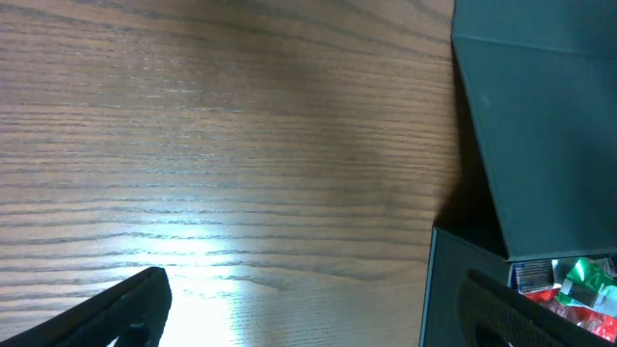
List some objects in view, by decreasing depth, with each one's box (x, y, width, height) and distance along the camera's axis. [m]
dark green box: [420, 0, 197, 346], 0.267 m
green wrapped candy: [556, 257, 61, 60], 0.238 m

